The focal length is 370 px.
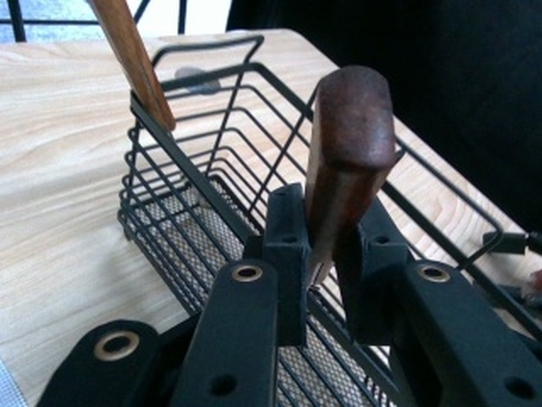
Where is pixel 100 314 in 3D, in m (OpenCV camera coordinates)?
(-0.099, 0.065, 0.218)

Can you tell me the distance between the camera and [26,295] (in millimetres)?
210

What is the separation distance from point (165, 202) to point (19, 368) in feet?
0.416

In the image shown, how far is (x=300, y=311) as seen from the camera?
0.263 feet

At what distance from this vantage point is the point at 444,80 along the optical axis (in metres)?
1.169

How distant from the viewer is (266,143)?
1.224 ft

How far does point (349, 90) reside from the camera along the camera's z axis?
6.4 cm

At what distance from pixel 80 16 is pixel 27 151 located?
1356 mm

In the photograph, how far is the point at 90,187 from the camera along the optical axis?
0.269 m

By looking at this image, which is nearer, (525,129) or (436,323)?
(436,323)

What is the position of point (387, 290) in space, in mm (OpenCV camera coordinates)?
(25, 19, 78)

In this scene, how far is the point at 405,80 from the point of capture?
1.257 m

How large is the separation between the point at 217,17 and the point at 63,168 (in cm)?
131.4

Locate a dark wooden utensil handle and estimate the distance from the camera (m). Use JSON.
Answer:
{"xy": [349, 144], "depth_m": 0.061}

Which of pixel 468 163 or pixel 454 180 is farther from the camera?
pixel 468 163

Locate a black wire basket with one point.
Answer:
(205, 178)

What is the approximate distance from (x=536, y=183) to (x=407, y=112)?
463mm

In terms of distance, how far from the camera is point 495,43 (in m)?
1.043

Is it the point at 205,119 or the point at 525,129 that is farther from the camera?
the point at 525,129
